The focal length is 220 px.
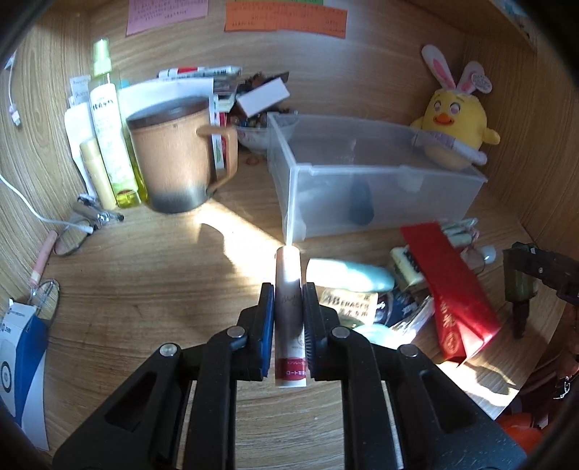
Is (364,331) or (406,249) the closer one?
(364,331)

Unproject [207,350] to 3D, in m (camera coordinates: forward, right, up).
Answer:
(0.066, -0.028, -0.040)

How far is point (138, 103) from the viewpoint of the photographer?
6.95 inches

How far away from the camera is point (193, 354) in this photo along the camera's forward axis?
0.228 ft

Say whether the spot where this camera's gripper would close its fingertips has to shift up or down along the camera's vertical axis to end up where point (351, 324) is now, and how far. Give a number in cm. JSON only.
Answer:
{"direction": "down", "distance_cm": 2.6}

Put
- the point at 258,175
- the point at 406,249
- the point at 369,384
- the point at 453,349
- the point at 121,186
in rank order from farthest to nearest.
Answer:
1. the point at 258,175
2. the point at 121,186
3. the point at 406,249
4. the point at 453,349
5. the point at 369,384

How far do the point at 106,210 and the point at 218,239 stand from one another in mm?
174

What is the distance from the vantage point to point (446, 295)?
0.132 meters

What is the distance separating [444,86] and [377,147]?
274 millimetres

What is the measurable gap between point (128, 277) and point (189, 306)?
0.242 feet

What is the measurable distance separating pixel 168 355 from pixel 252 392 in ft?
0.250

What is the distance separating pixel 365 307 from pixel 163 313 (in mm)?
148

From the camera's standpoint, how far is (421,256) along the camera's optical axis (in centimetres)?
15.9

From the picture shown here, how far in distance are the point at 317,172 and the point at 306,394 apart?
0.148 meters

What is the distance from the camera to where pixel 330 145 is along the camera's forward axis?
30.0cm

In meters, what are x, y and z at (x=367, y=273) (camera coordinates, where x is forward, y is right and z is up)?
(0.166, 0.060, -0.031)

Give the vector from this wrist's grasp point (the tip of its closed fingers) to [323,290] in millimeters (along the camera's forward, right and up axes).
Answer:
(31, 25, -7)

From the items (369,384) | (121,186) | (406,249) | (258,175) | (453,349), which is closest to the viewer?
(369,384)

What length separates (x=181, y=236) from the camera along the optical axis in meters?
0.202

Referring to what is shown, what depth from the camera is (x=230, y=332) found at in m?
0.077

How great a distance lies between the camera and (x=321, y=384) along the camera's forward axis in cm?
11.6

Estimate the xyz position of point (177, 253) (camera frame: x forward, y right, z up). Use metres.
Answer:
(0.187, -0.104, -0.017)

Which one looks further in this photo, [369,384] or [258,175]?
[258,175]

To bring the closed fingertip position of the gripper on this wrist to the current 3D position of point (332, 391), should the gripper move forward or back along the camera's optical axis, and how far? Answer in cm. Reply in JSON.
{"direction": "back", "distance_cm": 1.8}

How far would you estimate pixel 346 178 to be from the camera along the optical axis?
160 mm

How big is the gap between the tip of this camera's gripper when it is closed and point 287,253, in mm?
24

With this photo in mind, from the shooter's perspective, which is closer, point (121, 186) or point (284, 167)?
point (284, 167)
